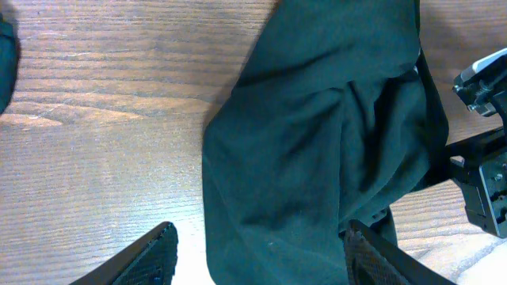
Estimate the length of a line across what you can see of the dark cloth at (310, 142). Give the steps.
Actual span ≈ 24.6 cm
Endpoints: (203, 142), (445, 142)
Span in the image = 445 − 203 = 242 px
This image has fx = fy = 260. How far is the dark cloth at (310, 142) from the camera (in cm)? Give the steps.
Depth = focal length × actual span / span in the image = 260 × 24.6 / 242 = 26.4 cm
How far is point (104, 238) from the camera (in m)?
0.240
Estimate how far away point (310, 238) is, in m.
0.219
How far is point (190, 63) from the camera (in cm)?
26.8
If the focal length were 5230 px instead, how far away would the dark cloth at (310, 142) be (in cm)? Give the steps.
Depth = focal length × actual span / span in the image = 5230 × 24.6 / 242 = 531.6 cm
